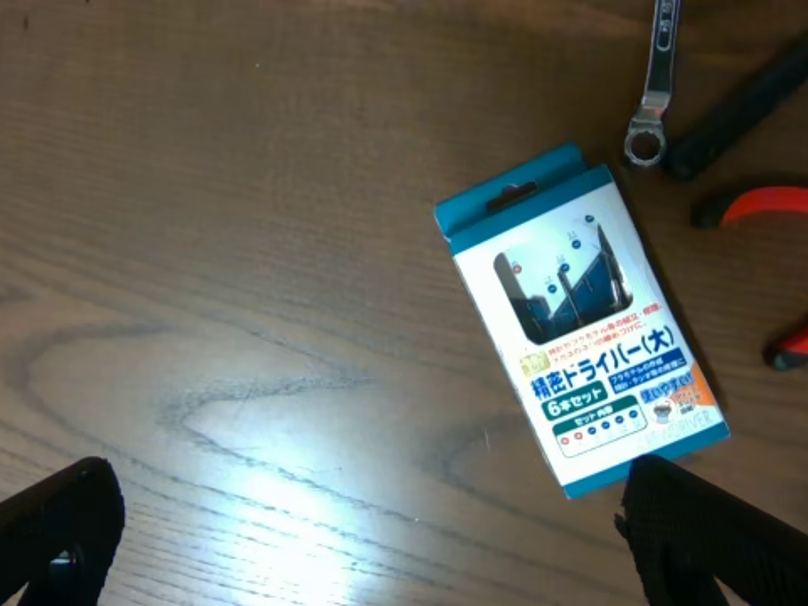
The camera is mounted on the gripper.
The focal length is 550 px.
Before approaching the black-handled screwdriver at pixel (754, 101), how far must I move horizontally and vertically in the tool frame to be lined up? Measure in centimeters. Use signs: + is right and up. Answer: [+17.3, +5.2]
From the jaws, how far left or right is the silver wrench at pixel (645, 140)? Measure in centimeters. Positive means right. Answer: +13.1
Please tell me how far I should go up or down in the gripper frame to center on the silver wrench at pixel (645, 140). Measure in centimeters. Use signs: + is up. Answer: +3.4
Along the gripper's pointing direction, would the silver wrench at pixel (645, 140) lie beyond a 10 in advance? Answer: no
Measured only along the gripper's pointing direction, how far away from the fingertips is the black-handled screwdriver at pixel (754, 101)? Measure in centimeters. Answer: 18.4
